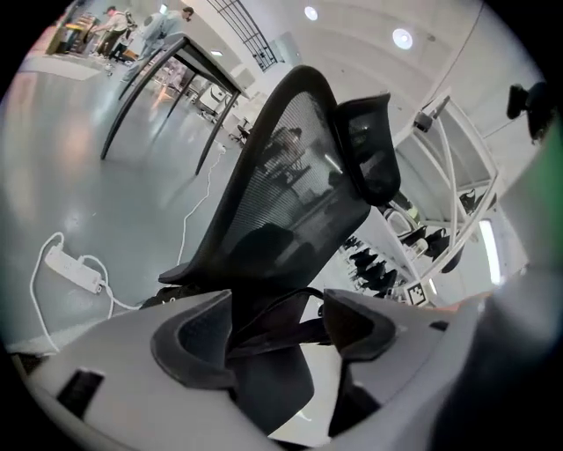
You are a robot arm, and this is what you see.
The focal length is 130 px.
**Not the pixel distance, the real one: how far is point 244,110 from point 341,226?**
Best guess: 204.9 inches.

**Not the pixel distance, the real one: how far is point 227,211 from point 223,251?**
Best guess: 3.2 inches.

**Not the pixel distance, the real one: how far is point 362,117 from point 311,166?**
Best guess: 5.8 inches.

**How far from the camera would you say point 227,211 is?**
Its depth is about 8.0 inches.

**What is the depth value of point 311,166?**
Point 311,166 sits about 10.1 inches away.

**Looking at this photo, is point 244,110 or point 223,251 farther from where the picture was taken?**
My answer is point 244,110.

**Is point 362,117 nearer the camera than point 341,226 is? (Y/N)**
Y

